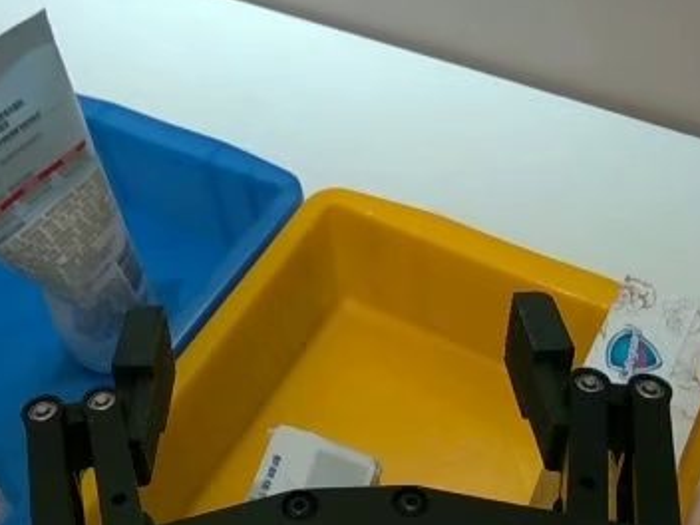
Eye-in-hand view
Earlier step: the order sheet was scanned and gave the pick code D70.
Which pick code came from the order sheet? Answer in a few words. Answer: Pick code D70.
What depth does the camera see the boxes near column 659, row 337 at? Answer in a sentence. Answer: The boxes near column 659, row 337 are at a depth of 24.8 centimetres.
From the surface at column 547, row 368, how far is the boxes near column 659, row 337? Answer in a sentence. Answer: The boxes near column 659, row 337 lie at a distance from the surface at column 547, row 368 of about 9.7 centimetres.
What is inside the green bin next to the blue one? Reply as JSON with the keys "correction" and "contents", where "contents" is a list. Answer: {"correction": "The bin next to the blue one is yellow, not green.", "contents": ["a small white box-like item", "a white package with a blue logo"]}
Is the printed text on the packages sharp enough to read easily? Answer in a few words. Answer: No, it's too blurry.
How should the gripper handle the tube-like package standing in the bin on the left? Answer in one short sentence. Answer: Grip it gently around the body so it isn't squeezed too hard.
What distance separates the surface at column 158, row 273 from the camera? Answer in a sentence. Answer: The camera sees the surface at column 158, row 273 at a depth of 40.5 centimetres.
